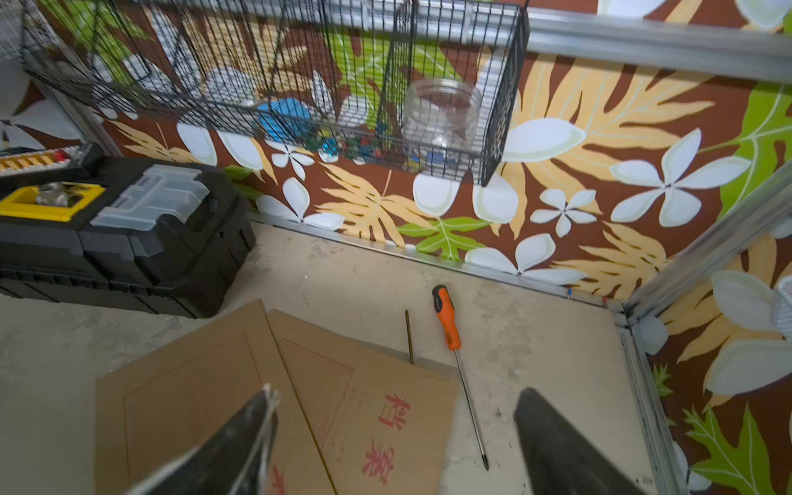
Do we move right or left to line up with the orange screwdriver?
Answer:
Right
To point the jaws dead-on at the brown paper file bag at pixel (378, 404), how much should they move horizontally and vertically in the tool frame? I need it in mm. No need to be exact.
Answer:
Left: 25mm, down: 276mm
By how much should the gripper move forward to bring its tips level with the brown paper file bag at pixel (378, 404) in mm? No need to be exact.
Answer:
197mm
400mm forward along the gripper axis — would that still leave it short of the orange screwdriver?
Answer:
No
